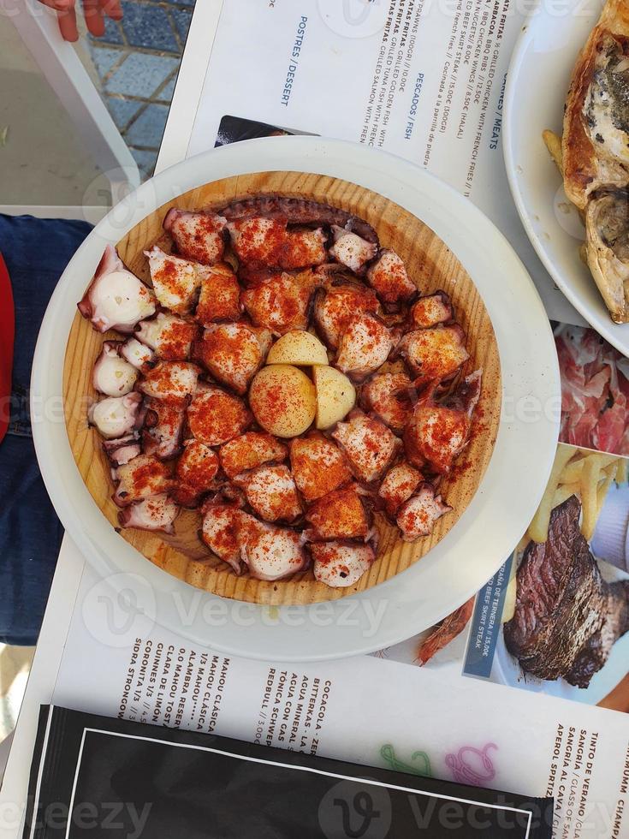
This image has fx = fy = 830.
- measured depth of the boiled potato slice at [282, 400] (centimetres): 42.5
- the wooden plate at [419, 268] camera range (centimetres): 43.9
- the point at [217, 237] camera distance (centimetres): 43.3
- camera-to-point at [235, 428] distance (centimetres): 43.4
- the boiled potato slice at [282, 400]–the wooden plate at [419, 268] distance (centimetres): 10.2
- the point at [617, 660] depth value (centimetres): 47.9
- depth at the point at [408, 309] (centimetres): 43.9
